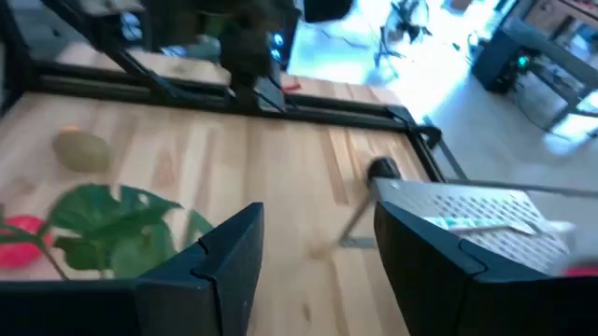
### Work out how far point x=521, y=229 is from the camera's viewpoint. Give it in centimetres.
34.2

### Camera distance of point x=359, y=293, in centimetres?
39.6

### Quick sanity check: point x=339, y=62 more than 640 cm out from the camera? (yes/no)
no

